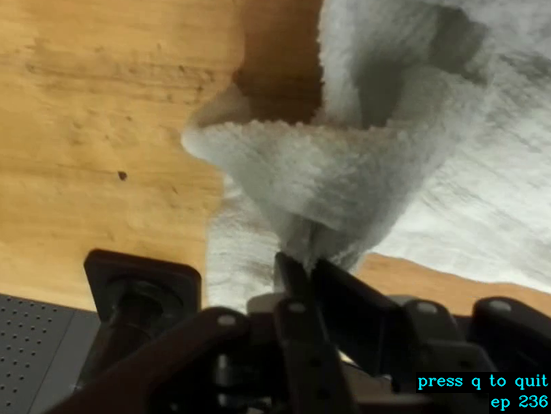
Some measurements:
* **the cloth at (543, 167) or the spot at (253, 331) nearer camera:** the spot at (253, 331)
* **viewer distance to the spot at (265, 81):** 20.5 cm
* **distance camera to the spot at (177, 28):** 19.2 cm
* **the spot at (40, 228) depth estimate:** 30.3 cm
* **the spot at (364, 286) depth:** 14.4 cm
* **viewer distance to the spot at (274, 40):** 19.2 cm
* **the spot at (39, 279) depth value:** 34.8 cm
